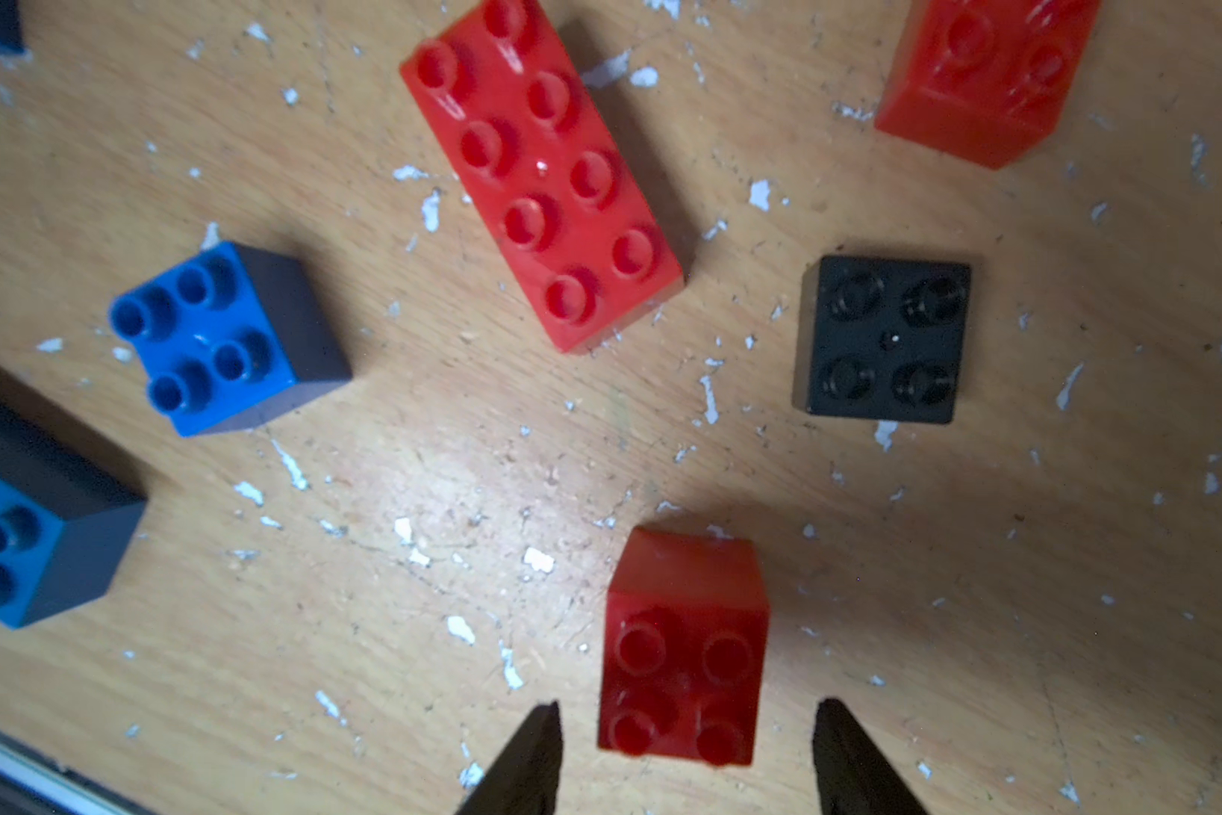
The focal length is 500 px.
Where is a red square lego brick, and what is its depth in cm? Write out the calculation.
Position in the image: (687, 605)
Edges: (605, 639), (763, 656)
Apparent size = √((763 - 605)² + (656 - 639)²) = 159 px
True size ≈ 3.0 cm
Depth = focal length · true size / apparent size = 500 · 3.0 / 159 = 9.4 cm
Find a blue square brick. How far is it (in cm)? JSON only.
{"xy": [225, 328], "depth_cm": 10.9}
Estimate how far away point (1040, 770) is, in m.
0.14
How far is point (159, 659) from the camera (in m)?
0.14
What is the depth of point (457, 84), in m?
0.10
